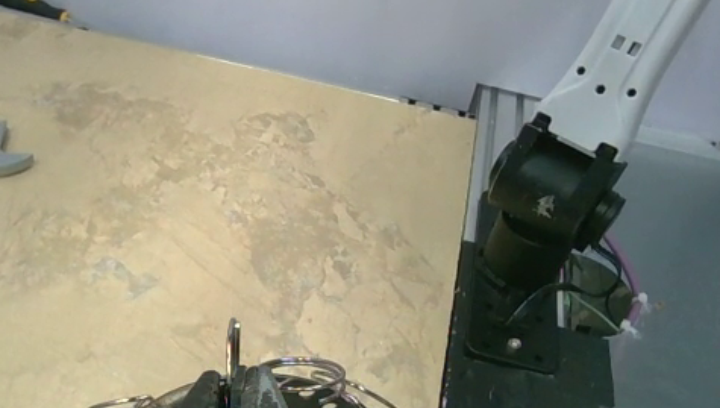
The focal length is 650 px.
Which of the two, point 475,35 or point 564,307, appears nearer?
point 564,307

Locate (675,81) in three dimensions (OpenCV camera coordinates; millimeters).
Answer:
(329, -127, 752)

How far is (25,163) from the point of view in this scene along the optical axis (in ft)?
1.884

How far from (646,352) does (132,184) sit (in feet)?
1.508

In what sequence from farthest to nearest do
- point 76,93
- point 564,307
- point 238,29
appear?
point 238,29
point 76,93
point 564,307

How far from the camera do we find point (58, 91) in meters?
0.676

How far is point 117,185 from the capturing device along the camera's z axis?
583 millimetres

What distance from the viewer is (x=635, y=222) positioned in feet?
2.165

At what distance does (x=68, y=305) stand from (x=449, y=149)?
1.376 feet

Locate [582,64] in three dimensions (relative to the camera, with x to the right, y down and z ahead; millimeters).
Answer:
(146, -91, 467)

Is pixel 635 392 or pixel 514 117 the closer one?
pixel 635 392

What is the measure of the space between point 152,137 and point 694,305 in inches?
20.46

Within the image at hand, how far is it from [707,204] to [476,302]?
1.017ft

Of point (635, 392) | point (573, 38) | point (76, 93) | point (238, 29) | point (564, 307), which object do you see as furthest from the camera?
point (238, 29)

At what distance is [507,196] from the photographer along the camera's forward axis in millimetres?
481

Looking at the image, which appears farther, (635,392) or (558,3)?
(558,3)

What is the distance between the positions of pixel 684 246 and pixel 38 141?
2.039 feet

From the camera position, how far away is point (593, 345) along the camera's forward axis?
53.0 centimetres

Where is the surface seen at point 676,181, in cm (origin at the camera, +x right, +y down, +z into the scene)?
(32.2, -2.1, 72.2)

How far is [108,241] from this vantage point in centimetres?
52.9

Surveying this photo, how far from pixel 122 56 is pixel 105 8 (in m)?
0.121

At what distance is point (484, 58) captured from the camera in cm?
77.6

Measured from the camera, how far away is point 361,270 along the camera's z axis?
21.94 inches
